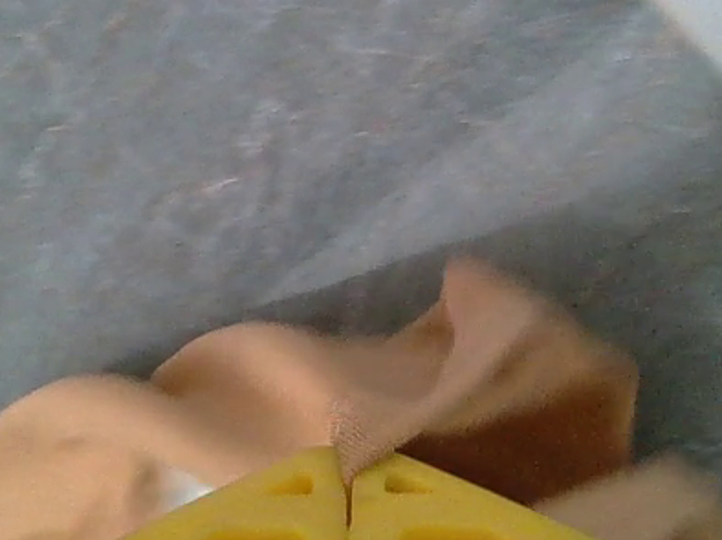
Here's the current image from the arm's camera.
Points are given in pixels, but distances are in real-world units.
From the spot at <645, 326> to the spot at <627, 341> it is 0.7 cm.
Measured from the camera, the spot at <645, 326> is 21.4 cm away.
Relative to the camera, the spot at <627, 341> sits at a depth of 21.7 cm.
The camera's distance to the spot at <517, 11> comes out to 21.3 cm.
